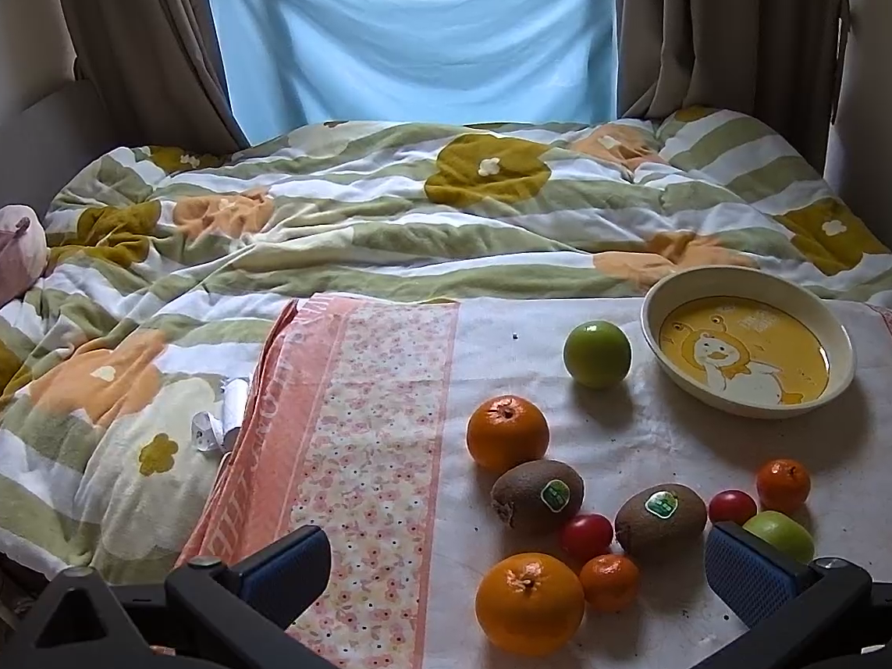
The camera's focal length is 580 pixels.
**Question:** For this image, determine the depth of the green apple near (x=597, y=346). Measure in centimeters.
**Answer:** Approximately 46.2 cm.

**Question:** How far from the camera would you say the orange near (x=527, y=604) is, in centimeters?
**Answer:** Close to 30.5 cm.

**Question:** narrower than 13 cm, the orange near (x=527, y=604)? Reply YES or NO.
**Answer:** YES

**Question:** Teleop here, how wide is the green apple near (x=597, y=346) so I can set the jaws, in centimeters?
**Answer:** Best guess: 5.5 cm.

